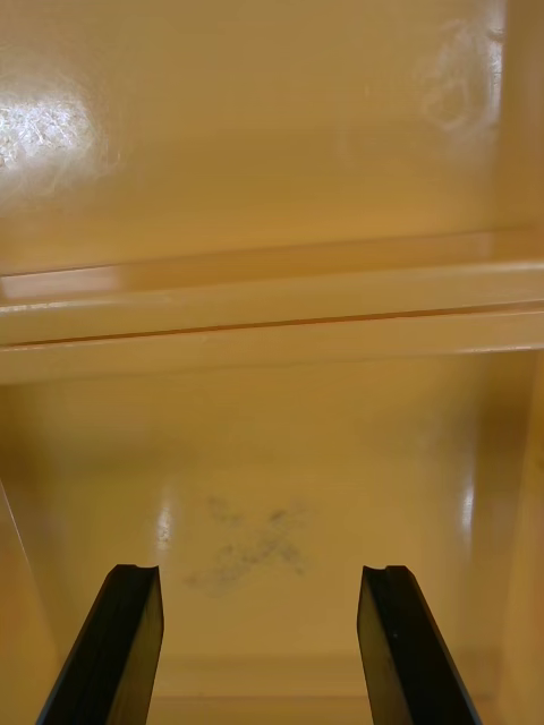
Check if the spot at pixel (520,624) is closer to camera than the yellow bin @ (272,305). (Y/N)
N
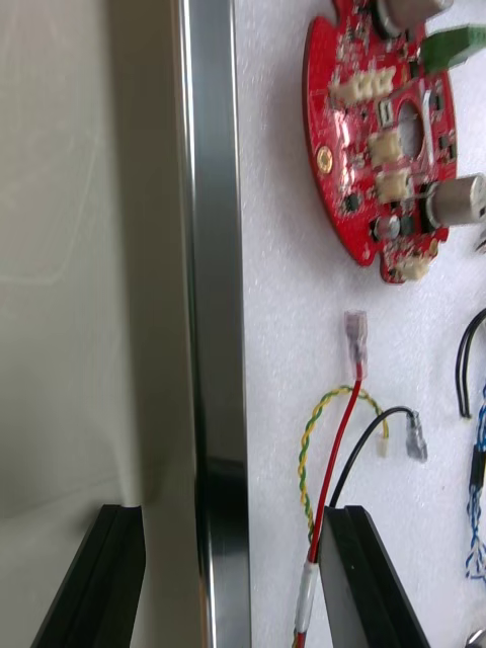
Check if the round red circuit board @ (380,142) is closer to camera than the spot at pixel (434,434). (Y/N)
Y
